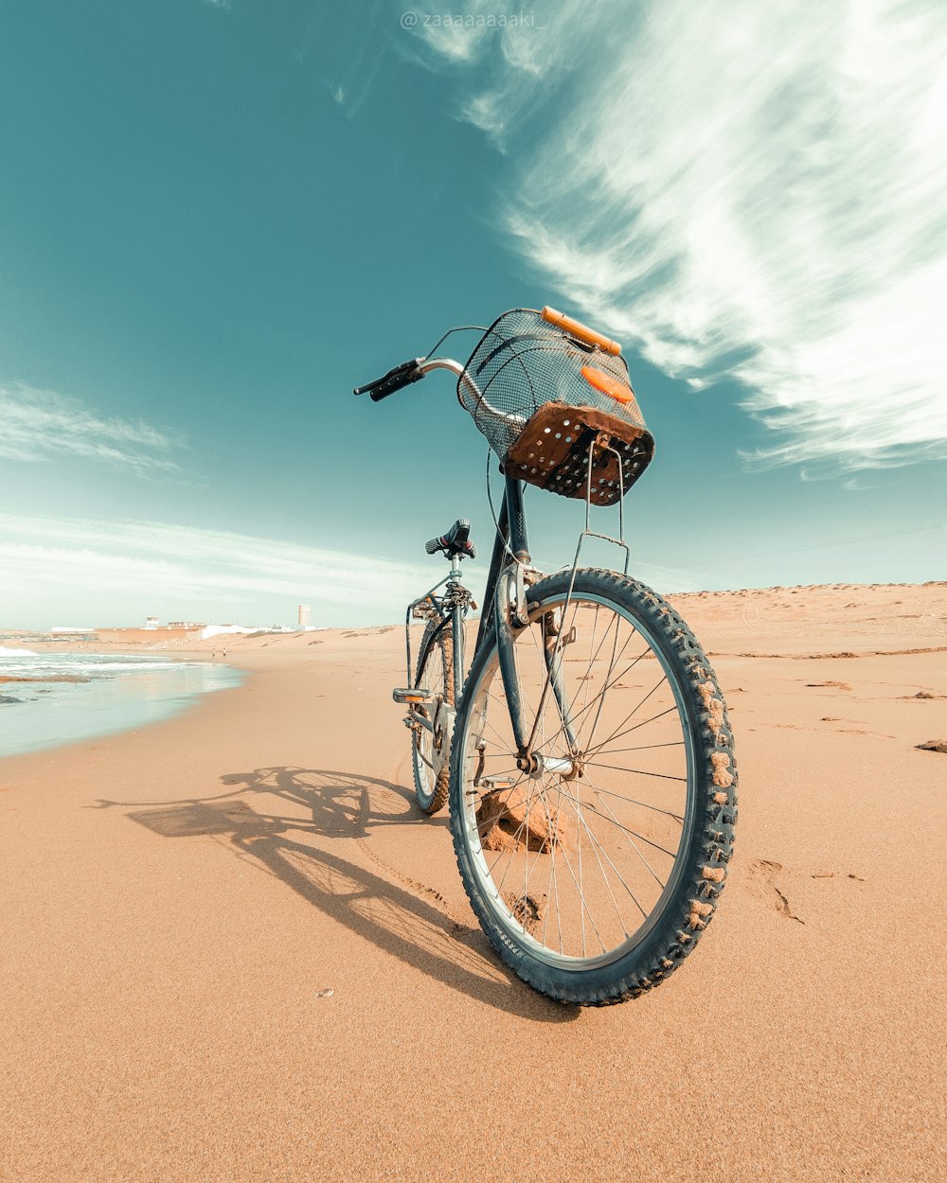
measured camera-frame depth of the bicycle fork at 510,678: 102 centimeters
